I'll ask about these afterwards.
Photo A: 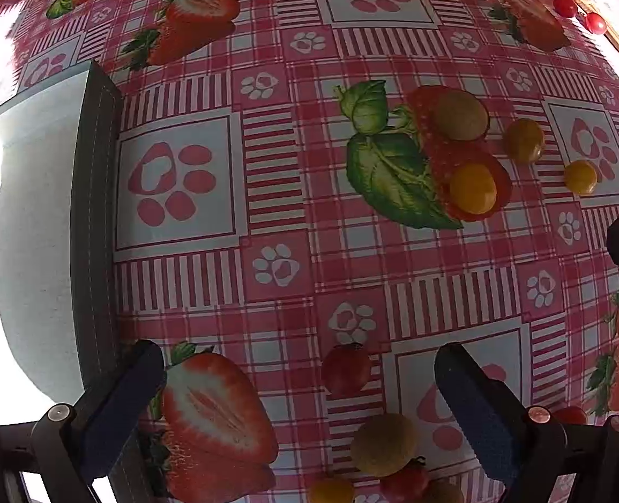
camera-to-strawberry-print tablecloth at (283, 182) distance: 14.6 centimeters.
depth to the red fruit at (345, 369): 12.2 centimeters.
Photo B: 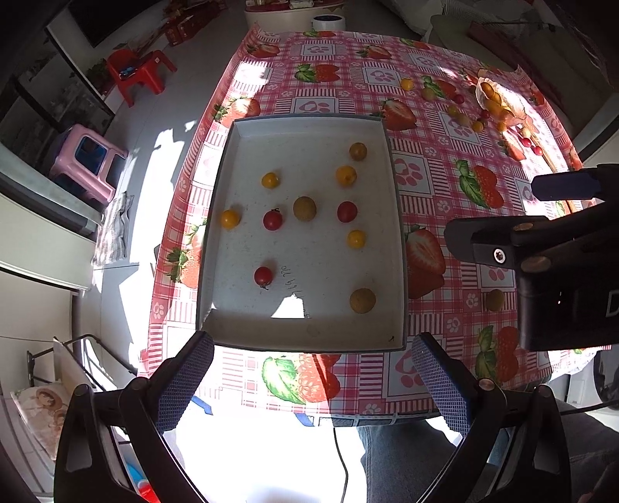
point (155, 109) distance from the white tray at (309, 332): 183.7 centimeters.
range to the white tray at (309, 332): 24.1 centimeters.
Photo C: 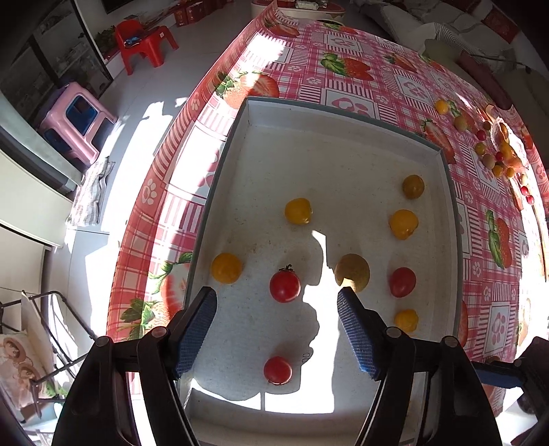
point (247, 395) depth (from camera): 12.7 centimeters.
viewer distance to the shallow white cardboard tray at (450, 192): 14.9 centimeters.
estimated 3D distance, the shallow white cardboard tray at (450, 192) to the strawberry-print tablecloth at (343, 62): 26.5 centimeters.
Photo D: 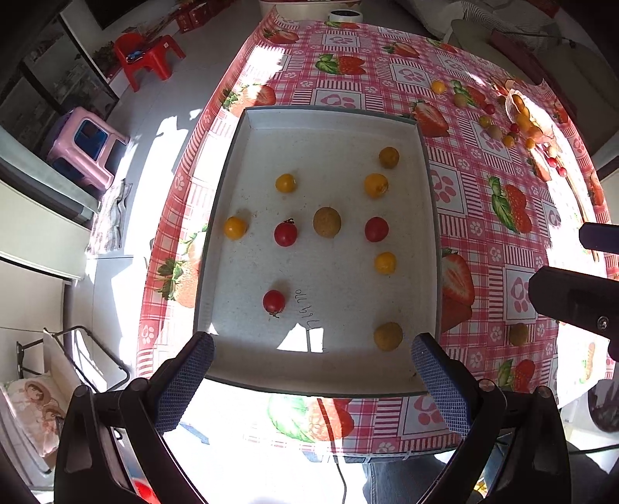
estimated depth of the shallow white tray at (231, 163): 22.6 centimeters.
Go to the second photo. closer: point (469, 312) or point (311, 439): Point (469, 312).
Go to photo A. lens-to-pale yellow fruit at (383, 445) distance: 11.1 centimeters.
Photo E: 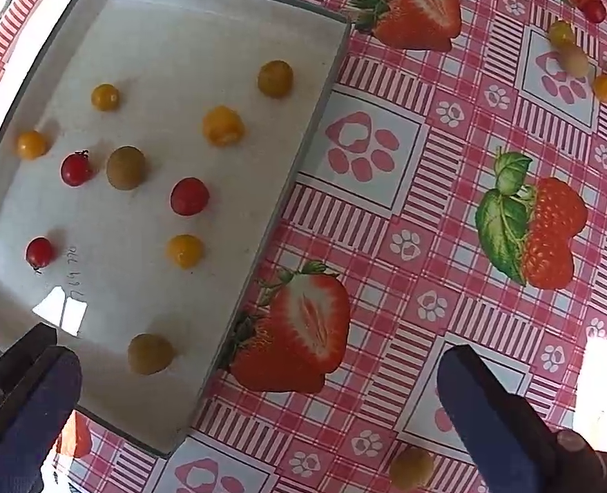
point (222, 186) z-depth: 25.9 centimeters.
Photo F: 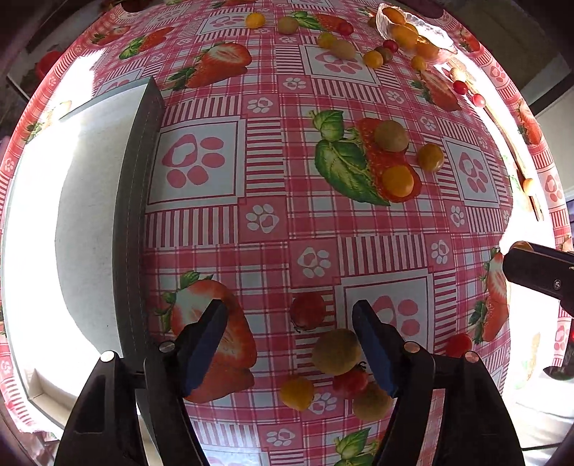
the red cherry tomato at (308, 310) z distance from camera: 11.9 centimeters.
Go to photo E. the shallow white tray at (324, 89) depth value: 23.5 centimeters.
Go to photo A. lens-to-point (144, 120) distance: 15.4 centimeters.
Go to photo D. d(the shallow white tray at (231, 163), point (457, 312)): 28.5 centimeters.
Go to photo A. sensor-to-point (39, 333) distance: 13.3 centimeters.
